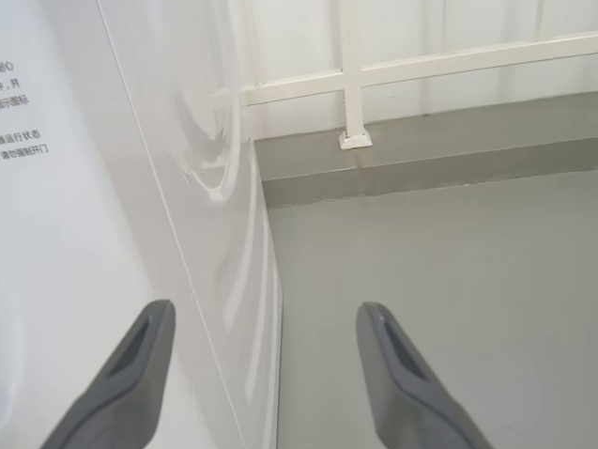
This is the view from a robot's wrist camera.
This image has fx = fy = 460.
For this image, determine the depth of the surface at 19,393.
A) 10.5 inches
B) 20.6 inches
A
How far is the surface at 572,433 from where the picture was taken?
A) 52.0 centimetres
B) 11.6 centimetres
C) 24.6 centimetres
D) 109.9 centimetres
A
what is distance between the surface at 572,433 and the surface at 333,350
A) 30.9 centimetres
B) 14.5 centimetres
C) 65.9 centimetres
A
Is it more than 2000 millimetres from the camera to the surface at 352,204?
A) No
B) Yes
A
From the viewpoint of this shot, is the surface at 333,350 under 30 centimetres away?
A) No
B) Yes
A
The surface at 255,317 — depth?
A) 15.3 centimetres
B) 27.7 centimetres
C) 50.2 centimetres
C
